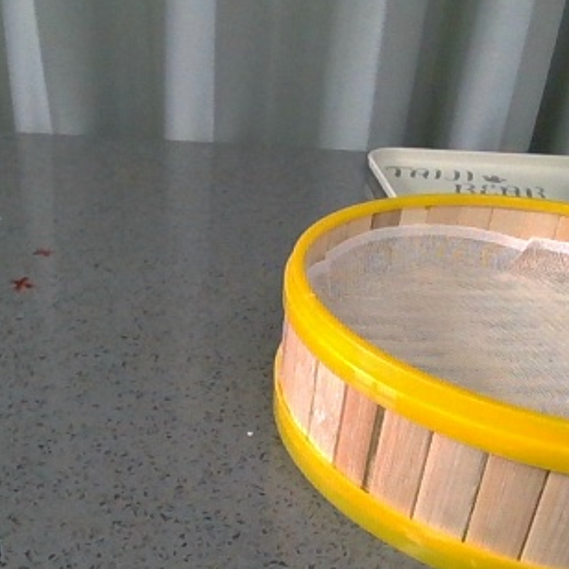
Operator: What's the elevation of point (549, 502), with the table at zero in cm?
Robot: It's 4.0 cm up.
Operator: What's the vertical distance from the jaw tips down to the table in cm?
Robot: I'd estimate 11.0 cm.
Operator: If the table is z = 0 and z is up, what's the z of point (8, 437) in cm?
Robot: It's 0.0 cm up.
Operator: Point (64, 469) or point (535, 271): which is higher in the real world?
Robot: It's point (535, 271).
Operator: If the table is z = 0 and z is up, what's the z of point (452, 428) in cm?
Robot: It's 5.6 cm up.
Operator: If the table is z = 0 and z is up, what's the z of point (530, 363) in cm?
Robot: Its height is 2.7 cm.
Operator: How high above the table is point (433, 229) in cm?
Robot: It's 5.0 cm up.
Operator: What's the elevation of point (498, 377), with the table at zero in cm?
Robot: It's 2.8 cm up.
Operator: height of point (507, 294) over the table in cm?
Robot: Its height is 2.8 cm.
